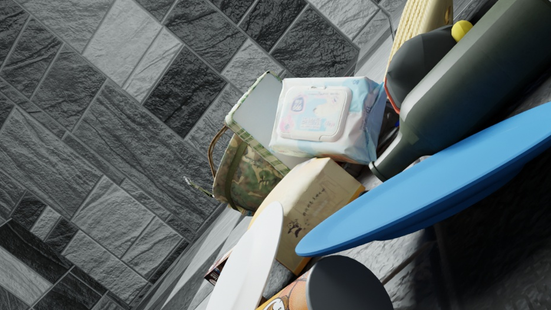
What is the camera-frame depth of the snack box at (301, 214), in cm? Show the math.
Edges: (348, 172), (277, 261)
True size across the line of sight: about 16.1 cm
Apparent size = sqrt((348 - 277)^2 + (261 - 172)^2) = 114 px
Focal length: about 540 px
Distance from the camera = focal length * true size / apparent size = 540 * 16.1 / 114 = 76.3 cm
